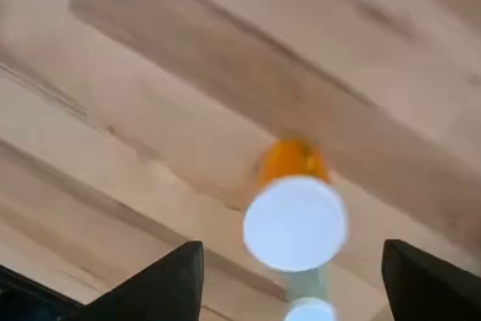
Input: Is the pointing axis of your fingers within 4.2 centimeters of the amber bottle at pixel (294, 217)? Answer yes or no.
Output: Yes.
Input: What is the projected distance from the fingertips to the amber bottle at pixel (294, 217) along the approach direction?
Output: About 6.1 centimeters.
